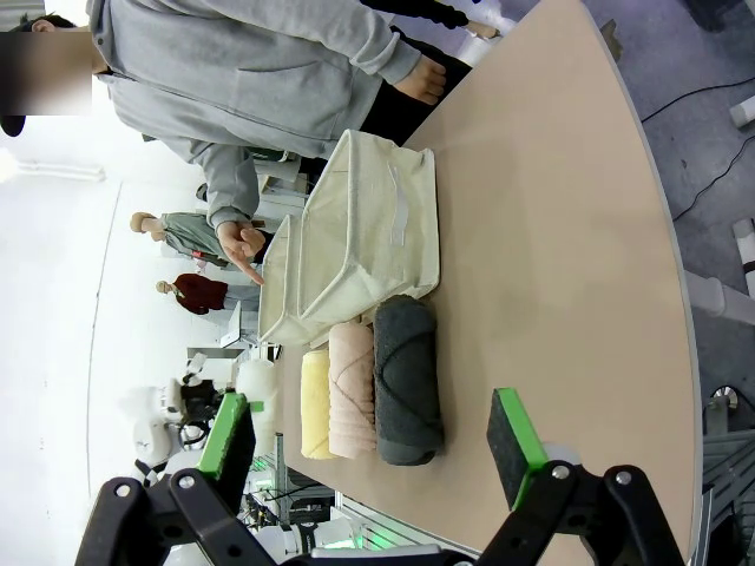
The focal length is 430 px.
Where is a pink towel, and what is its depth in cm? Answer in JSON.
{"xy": [352, 354], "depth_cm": 66.7}
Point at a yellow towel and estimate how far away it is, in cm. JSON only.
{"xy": [315, 364], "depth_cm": 80.6}
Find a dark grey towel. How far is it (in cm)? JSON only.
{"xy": [407, 407], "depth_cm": 48.5}
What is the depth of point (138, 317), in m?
4.609
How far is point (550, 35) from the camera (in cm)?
39.4
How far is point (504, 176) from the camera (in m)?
0.457
